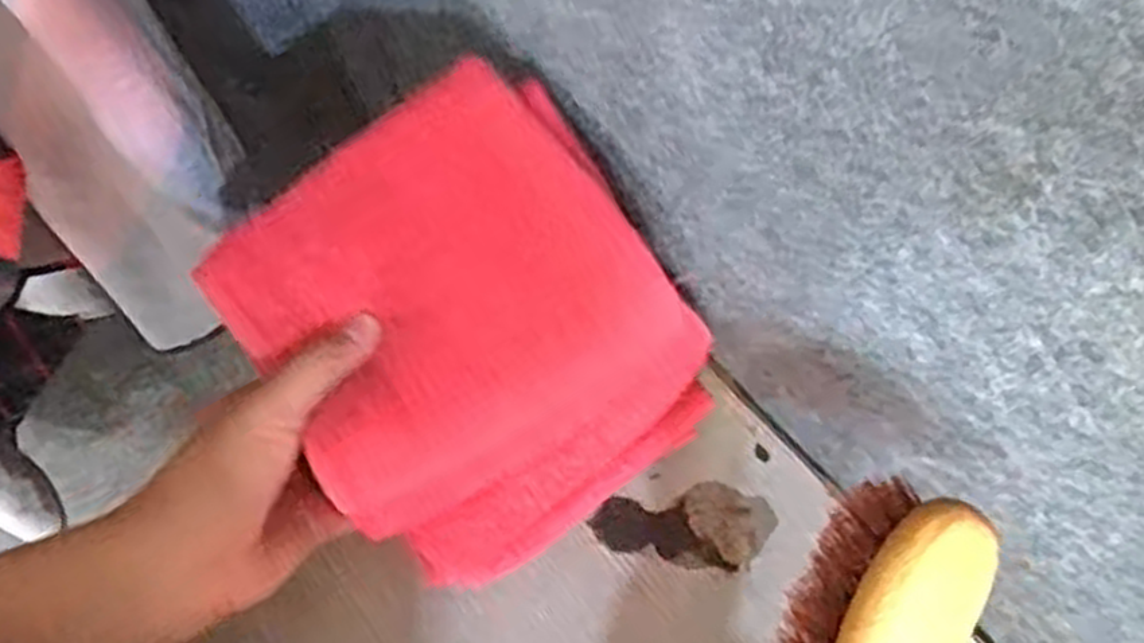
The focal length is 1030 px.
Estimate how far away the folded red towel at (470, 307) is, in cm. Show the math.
Endpoints: (333, 150), (592, 514)
Actual size ≈ 17.8 cm
Size in the image = √((592 − 333)² + (514 − 150)²) = 447 px
Distance from the camera = focal length × actual size ÷ size in the image = 1030 × 17.8 ÷ 447 = 41.0 cm
